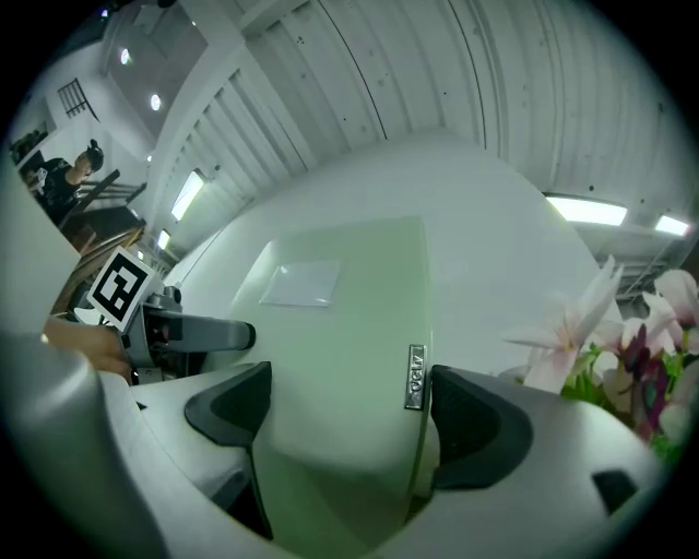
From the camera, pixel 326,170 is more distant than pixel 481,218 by 65.9 centimetres.
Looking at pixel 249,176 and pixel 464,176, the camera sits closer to pixel 464,176.
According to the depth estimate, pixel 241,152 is 117.4 centimetres from the camera.
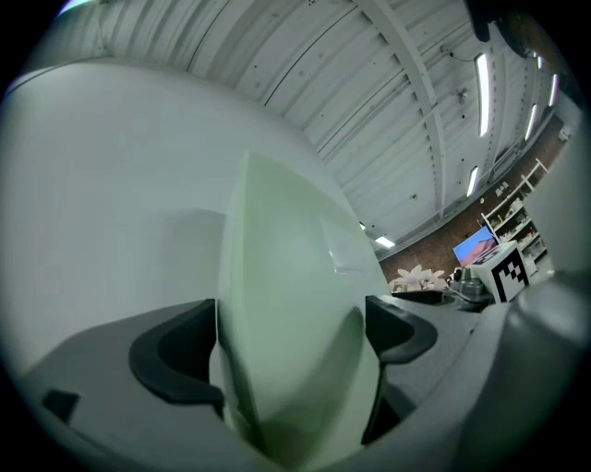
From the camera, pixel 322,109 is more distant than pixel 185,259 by 88.7 centimetres.
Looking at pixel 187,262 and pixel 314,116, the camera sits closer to pixel 187,262.
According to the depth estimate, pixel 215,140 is 28.4 centimetres from the camera.
